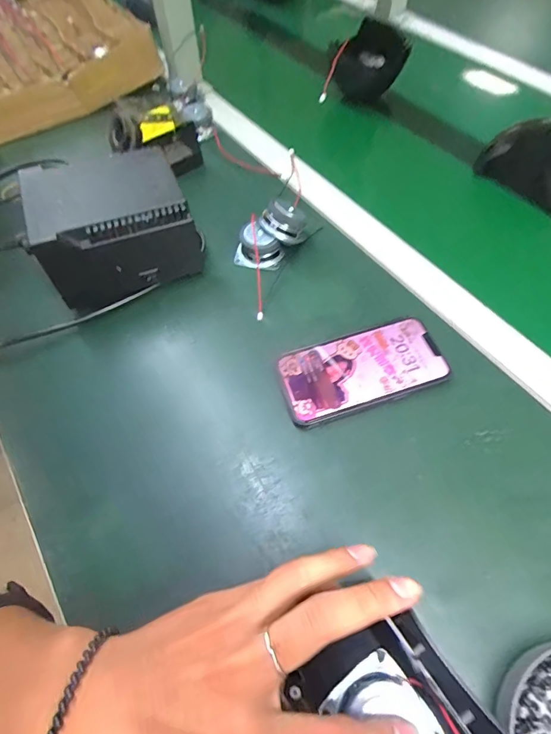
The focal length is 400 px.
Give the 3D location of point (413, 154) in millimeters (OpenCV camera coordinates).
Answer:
(255, -393, 744)

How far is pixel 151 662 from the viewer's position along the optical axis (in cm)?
19.1

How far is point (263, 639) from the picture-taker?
188 millimetres

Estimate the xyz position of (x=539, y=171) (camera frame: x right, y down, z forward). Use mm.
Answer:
(314, -232, 476)

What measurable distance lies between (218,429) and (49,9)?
2.872 feet

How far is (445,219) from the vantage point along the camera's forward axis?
843 millimetres

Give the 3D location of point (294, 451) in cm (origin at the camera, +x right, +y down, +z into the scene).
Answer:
(1.5, 6.9, 32.9)

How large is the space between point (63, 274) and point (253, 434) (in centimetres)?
22.7

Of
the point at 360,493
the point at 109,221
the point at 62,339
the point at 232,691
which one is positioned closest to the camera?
the point at 232,691

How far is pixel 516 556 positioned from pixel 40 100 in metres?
0.794

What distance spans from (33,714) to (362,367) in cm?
30.4

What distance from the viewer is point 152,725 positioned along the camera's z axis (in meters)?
0.175

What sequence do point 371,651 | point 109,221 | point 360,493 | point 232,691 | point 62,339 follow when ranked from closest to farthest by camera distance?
1. point 232,691
2. point 371,651
3. point 360,493
4. point 109,221
5. point 62,339

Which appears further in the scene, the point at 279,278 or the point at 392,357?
the point at 279,278

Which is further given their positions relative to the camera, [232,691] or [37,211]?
[37,211]

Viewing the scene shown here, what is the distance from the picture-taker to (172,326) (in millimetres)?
412

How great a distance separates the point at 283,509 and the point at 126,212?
282mm

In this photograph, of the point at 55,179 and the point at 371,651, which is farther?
the point at 55,179

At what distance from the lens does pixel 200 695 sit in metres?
0.178

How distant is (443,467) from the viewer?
1.058 feet

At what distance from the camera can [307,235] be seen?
446 millimetres

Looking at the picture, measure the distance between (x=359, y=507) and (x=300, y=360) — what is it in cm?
13.3

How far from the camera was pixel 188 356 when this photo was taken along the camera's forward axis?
0.391 m
